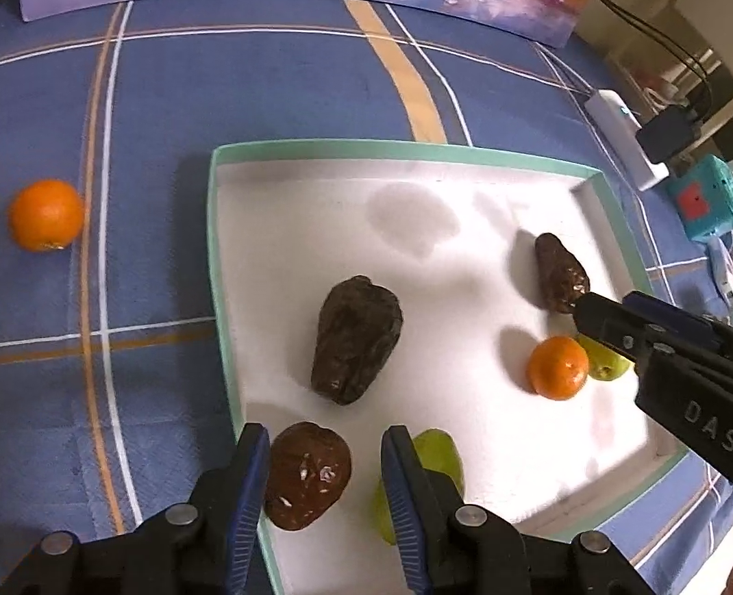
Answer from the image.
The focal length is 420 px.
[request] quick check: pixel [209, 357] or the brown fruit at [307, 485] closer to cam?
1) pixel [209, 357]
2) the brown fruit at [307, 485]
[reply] 2
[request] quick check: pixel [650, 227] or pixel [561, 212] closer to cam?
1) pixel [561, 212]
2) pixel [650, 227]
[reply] 1
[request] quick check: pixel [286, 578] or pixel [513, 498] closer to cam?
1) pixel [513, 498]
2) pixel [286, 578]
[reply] 2
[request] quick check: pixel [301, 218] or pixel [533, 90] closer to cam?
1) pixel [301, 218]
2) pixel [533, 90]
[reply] 1
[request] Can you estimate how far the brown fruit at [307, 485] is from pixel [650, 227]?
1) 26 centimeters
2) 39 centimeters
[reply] 2
